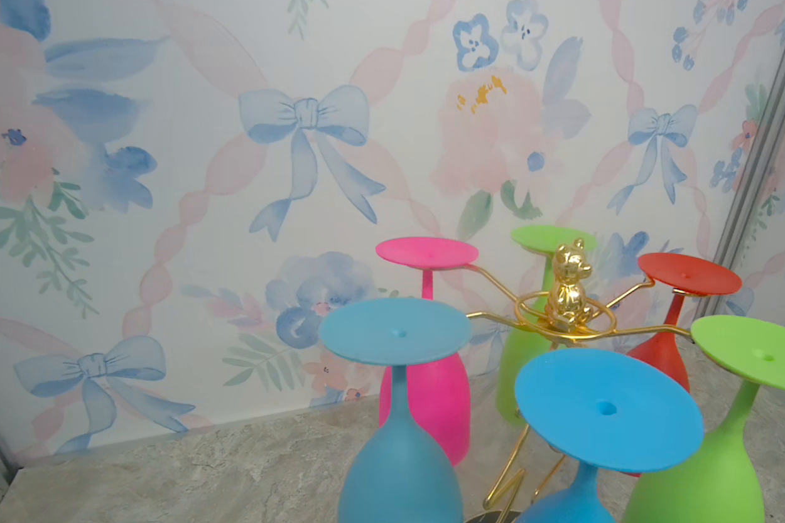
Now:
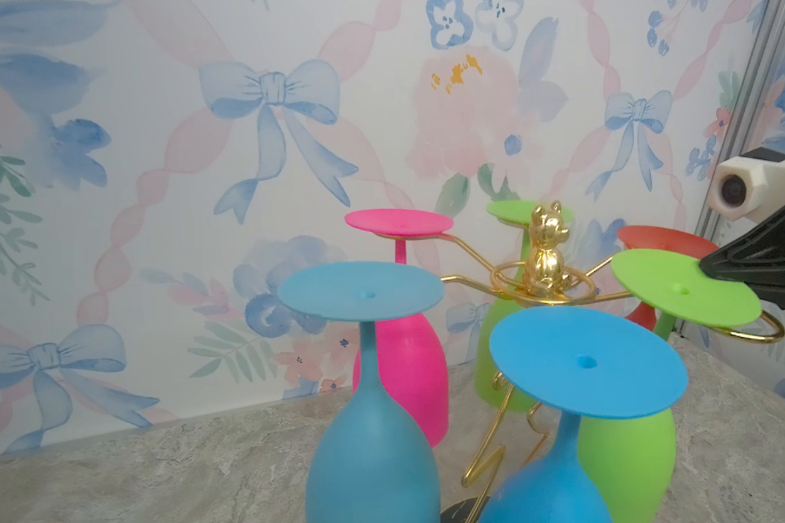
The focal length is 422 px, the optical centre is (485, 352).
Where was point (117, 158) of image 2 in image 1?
[162, 182]
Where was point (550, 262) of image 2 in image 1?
[572, 295]
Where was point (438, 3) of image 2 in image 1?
[465, 27]
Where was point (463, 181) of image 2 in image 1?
[486, 197]
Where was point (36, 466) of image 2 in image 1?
[83, 468]
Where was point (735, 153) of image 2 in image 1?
[761, 165]
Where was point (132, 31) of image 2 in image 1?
[179, 64]
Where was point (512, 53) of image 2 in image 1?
[536, 72]
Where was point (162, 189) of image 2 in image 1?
[202, 210]
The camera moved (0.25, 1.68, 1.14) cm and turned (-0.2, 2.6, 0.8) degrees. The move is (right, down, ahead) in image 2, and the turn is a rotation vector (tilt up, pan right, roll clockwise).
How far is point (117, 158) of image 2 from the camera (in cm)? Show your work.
Same point in image 1: (162, 182)
Lens distortion: small, but non-square pixels can throw off triangulation
Depth ≈ 44.2 cm
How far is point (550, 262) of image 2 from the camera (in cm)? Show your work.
Same point in image 1: (572, 295)
Lens distortion: small
Corrected for the turn = (572, 295) rotated by (0.2, -2.6, -0.8) degrees = (551, 293)
Shift in y = 293 - 262 = 31 px
Pixels from centre = 293 - 352 = -59 px
Depth = (focal length × move down - pixels from centre × move ahead) / shift = (422 × 1.68 - (-59) × 1.14) / 31 = (708.96 - (-67.26)) / 31 = 776.22 / 31 = 25.0 cm
